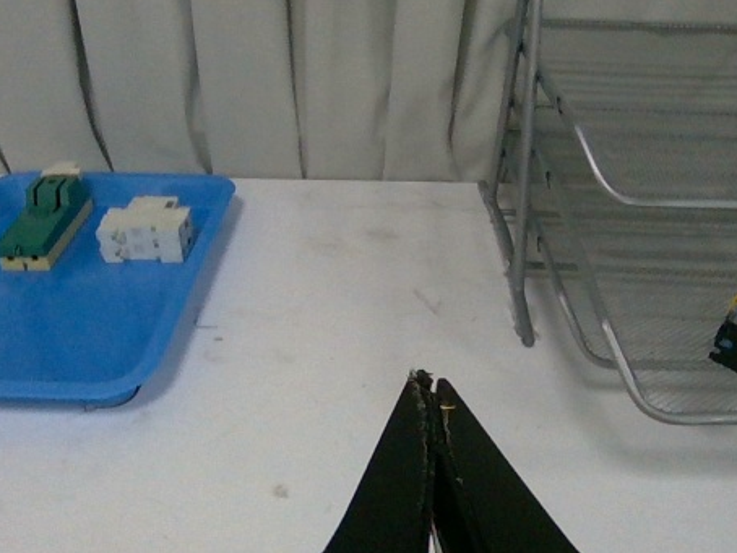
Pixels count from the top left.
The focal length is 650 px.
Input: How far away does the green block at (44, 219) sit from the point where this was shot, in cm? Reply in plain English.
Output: The green block at (44, 219) has a depth from the camera of 61.0 cm.
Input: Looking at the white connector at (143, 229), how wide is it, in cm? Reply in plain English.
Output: A grasp on the white connector at (143, 229) requires a jaw opening of about 8.4 cm.
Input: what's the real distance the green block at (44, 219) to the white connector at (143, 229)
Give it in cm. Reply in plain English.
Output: Straight-line distance, the green block at (44, 219) to the white connector at (143, 229): 10.5 cm.
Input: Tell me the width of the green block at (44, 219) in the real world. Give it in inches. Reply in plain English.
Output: The real width of the green block at (44, 219) is roughly 2.3 in.
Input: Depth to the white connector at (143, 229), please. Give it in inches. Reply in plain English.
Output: The white connector at (143, 229) sits 23.2 in from the camera.
